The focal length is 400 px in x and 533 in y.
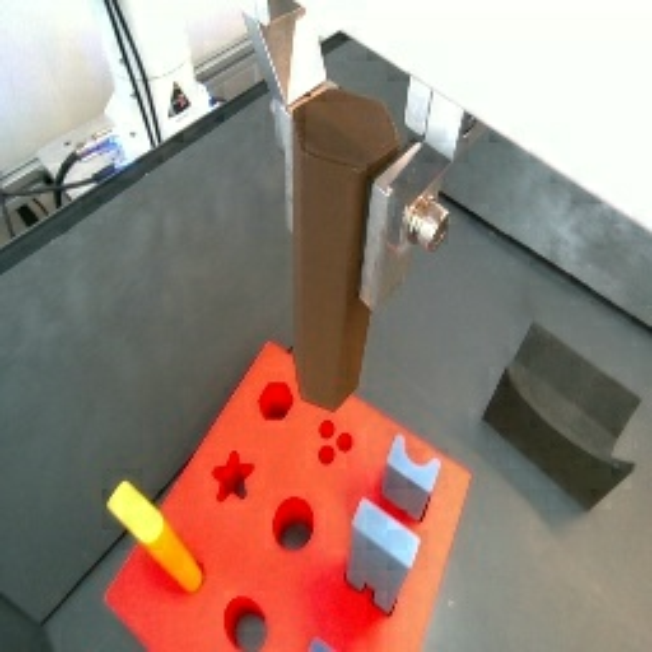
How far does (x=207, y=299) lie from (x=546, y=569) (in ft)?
1.291

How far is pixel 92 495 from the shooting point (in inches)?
14.70

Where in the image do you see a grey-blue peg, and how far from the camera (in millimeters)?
(411, 474), 315 millimeters

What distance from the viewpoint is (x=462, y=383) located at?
472 mm

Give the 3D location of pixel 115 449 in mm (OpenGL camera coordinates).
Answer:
(-196, -88, -384)

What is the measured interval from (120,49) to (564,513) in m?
0.637

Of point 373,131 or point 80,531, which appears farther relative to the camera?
point 80,531

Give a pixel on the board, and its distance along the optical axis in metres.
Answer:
(294, 497), 0.360 metres

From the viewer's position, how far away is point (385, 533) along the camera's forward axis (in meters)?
0.245

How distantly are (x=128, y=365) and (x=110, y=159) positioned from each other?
334 millimetres

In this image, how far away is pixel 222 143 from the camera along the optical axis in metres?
0.445

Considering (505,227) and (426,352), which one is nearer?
(426,352)

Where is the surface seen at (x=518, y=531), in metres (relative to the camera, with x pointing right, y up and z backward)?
(0.198, -0.150, -0.391)

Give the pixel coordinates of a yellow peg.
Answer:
[151,536]

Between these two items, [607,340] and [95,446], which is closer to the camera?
[95,446]

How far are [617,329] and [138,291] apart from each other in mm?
576

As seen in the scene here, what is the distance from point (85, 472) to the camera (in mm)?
370

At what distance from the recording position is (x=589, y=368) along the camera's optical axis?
0.439 meters

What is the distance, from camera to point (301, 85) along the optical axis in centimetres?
12.6

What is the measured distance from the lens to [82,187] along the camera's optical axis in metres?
0.605
